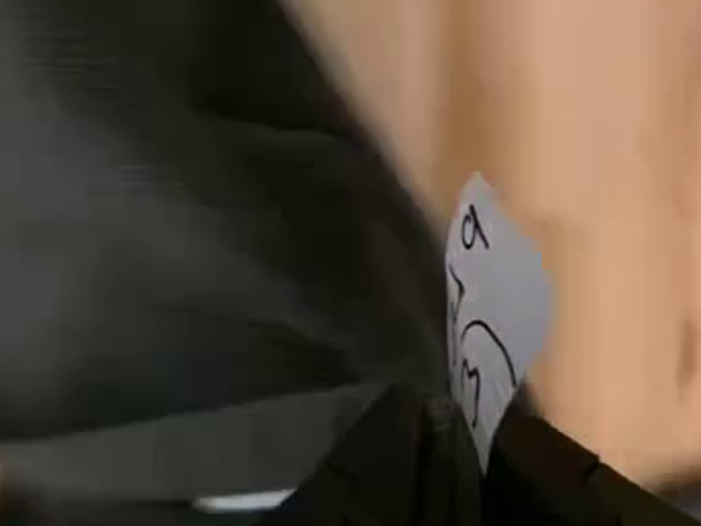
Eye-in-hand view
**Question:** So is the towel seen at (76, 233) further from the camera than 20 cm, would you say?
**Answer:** Yes.

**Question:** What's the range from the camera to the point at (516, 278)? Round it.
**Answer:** Roughly 8 cm.

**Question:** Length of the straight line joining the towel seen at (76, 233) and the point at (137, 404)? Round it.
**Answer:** Estimated: 8 cm.

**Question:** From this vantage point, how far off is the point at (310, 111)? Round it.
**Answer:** 28 cm, roughly.

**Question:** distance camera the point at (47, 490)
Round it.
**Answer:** It's about 29 cm away.

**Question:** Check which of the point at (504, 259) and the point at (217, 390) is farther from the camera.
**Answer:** That would be the point at (217, 390).

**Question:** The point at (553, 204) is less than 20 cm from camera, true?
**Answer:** No.

